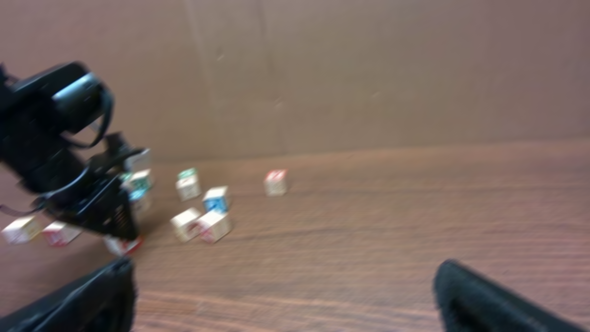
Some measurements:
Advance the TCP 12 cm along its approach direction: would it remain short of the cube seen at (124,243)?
yes

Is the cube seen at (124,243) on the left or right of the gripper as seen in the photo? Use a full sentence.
With respect to the fingers, the cube seen at (124,243) is located on the left.

